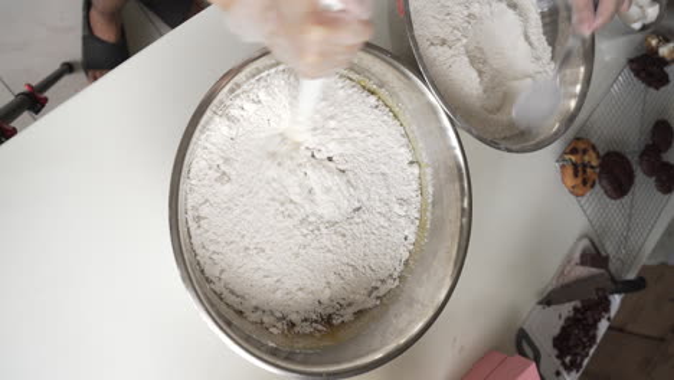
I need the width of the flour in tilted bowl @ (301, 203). 272 millimeters
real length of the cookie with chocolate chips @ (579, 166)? 77 millimeters
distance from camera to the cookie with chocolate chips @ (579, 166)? 897 millimeters
